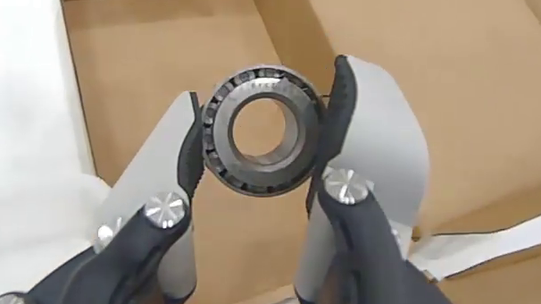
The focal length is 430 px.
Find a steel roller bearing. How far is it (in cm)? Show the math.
Pixel: (277, 172)
Edges: (263, 66), (263, 196)
Apparent size = 196 − 66 = 130 px
Actual size ≈ 3.7 cm
Distance = focal length × actual size ÷ apparent size = 430 × 3.7 ÷ 130 = 12.2 cm
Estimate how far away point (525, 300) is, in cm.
27.0
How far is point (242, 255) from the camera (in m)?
0.331
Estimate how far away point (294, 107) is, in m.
0.121
